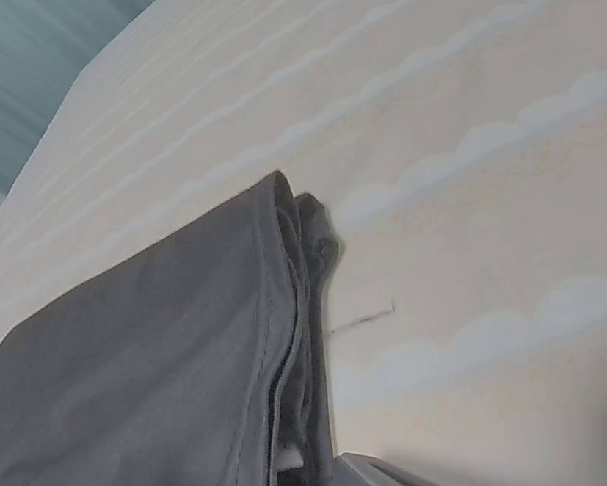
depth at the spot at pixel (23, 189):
59.6 centimetres
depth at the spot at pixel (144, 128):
37.7 centimetres
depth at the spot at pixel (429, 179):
16.3 centimetres
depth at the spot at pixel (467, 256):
13.7 centimetres
